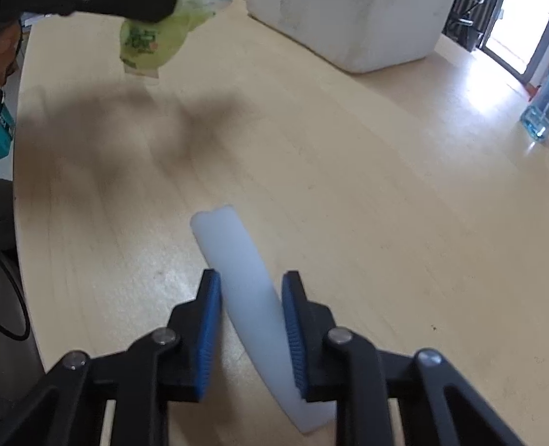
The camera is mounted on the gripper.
i need the depth for the white foam strip at pixel (245, 285)
I need it in meters. No need to be exact. -> 0.13 m
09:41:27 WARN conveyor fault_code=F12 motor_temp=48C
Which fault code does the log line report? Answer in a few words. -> Fault code F12.
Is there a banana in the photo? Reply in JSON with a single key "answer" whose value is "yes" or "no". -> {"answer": "no"}
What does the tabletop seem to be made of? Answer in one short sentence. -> The tabletop seems to be made of light-coloured wood or a wood-effect laminate.
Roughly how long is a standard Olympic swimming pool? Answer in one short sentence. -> An Olympic swimming pool is 50 metres long.
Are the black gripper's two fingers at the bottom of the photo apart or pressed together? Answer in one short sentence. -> The gripper is open, with its two fingers apart.
